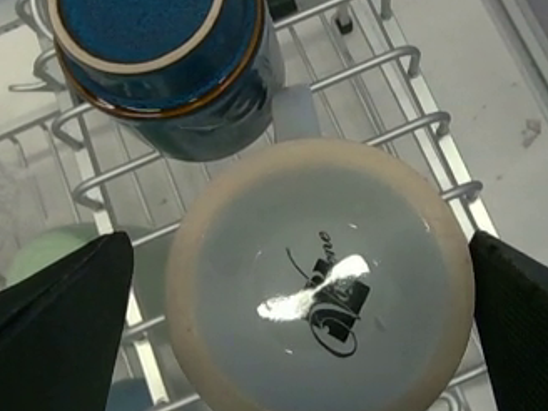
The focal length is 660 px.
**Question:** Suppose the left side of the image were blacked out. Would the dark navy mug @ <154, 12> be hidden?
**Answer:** Yes.

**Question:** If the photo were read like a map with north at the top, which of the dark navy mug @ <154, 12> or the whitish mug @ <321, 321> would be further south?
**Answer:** The whitish mug.

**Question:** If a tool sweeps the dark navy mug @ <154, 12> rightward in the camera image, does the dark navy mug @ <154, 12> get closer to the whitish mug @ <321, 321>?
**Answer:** Yes.

